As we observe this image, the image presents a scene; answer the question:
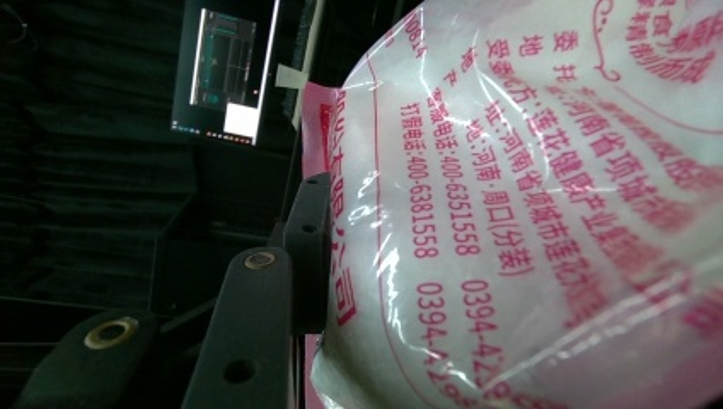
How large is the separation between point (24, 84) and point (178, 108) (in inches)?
33.69

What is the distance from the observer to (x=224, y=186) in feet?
6.325

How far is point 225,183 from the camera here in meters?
1.923

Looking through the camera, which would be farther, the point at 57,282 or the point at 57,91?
the point at 57,282

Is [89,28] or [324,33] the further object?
[89,28]

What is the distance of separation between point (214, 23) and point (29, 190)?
1377 millimetres

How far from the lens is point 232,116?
1.761 m

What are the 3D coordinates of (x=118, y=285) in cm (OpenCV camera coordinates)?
(-139.6, 47.3, 212.1)

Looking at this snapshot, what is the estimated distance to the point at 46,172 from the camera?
196.1 centimetres

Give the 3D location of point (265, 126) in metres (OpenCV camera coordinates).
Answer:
(-0.459, -0.375, 1.794)

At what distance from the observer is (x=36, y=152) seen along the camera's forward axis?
1934mm

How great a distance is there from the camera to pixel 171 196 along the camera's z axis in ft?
6.773

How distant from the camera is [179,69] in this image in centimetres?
168.9

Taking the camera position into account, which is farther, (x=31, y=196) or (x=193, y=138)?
(x=31, y=196)

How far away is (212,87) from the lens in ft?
5.639

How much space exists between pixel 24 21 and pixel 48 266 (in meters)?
1.275

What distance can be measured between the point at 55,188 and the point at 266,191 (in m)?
1.163
